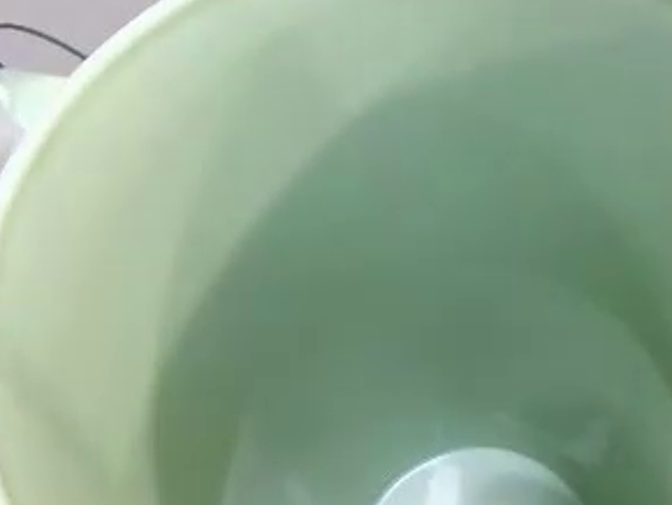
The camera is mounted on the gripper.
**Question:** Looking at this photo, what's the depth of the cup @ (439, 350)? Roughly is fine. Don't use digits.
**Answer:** one hundred fifty-five millimetres

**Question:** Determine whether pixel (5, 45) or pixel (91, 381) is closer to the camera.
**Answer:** pixel (91, 381)

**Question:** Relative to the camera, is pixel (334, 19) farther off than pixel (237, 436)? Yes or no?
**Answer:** no

